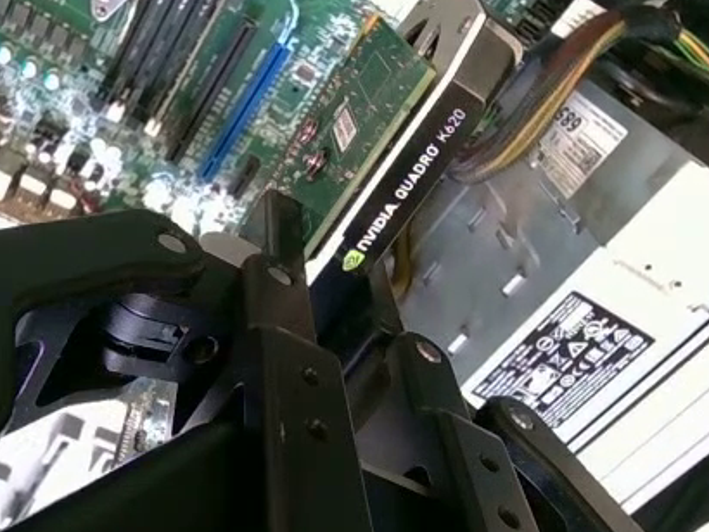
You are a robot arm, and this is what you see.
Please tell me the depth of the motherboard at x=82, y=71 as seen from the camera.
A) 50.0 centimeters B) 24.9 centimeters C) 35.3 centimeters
C
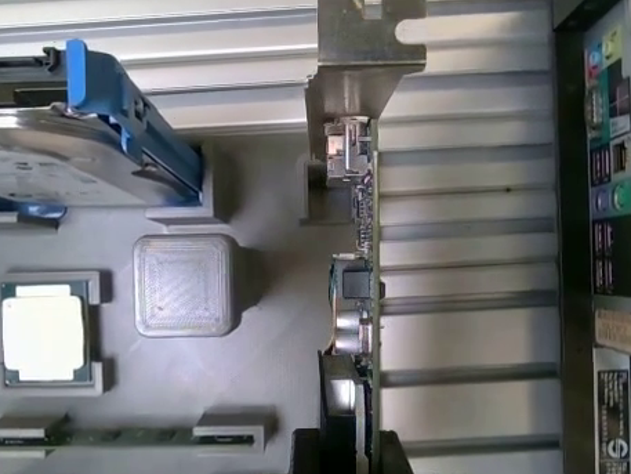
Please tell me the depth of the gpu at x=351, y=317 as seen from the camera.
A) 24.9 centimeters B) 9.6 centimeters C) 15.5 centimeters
C
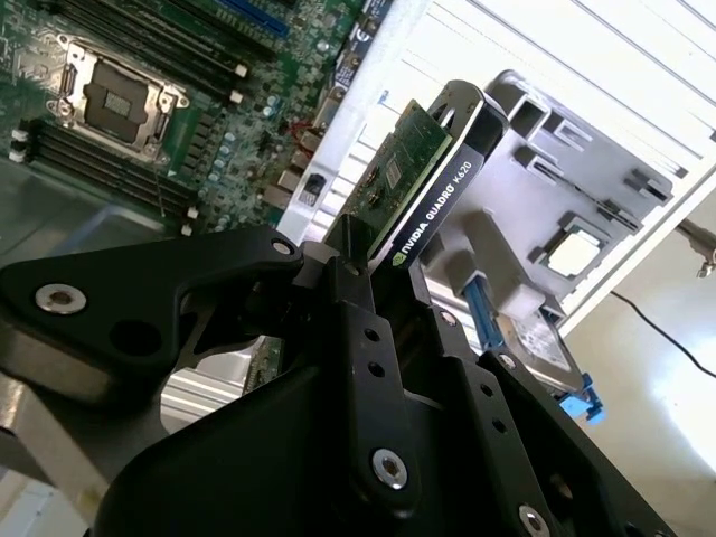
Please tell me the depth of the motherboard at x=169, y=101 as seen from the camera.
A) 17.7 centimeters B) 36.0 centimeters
B
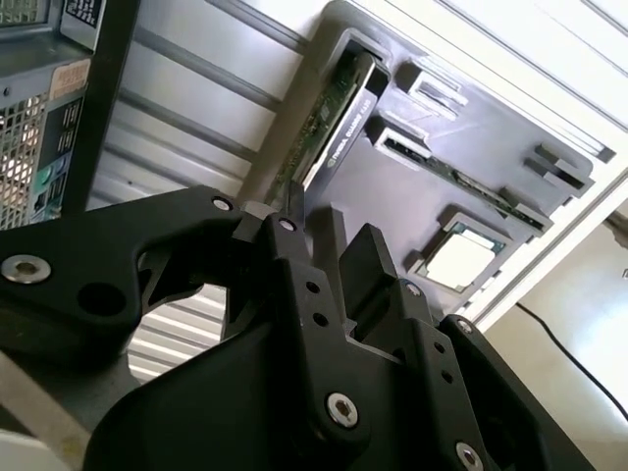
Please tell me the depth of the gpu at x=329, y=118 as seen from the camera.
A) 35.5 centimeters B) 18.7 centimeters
B
